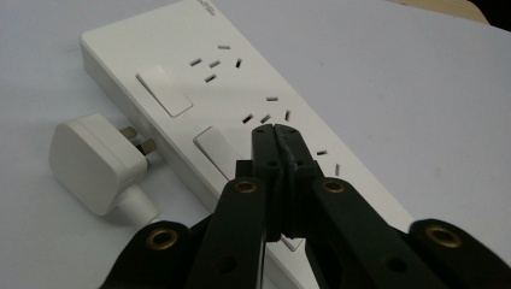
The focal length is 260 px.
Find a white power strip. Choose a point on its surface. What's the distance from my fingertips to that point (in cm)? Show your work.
Where the fingertips would meet: pixel (277, 161), depth ~ 11.4 cm
White power strip: pixel (194, 86), depth ~ 14.2 cm
Ahead = object depth - fingertip depth = 14.2 - 11.4 = 2.8 cm
Right of the fingertips ~ -4.3 cm
Down from the fingertips ~ -3.9 cm
Total distance = sqrt(ahead**2 + right**2 + down**2) = sqrt(2.8**2 + (-4.3)**2 + (-3.9)**2) = 6.4 cm
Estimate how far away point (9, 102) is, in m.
0.127
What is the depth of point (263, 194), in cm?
7.0
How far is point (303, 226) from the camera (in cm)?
7.9
